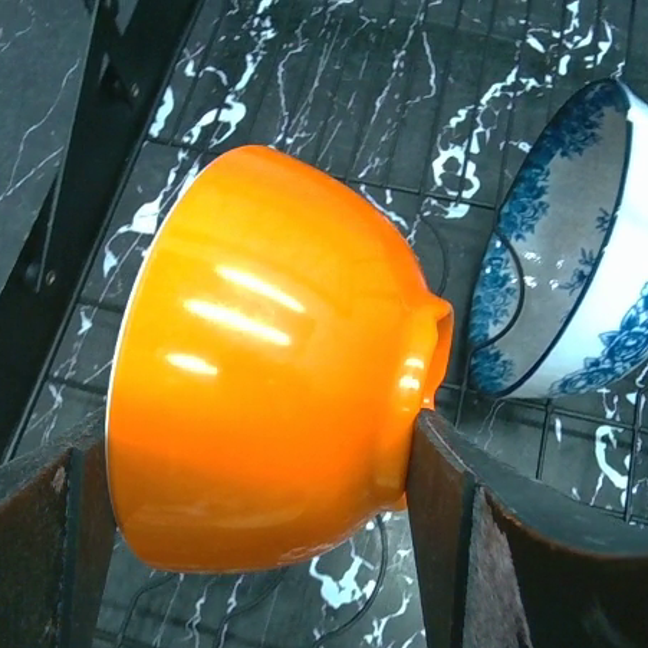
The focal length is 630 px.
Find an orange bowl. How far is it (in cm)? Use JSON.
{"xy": [286, 331], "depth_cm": 12.4}
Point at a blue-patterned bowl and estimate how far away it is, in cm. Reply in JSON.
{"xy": [599, 273], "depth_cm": 17.4}
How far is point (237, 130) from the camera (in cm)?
33.5
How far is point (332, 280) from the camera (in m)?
0.131
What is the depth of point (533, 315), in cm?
27.0
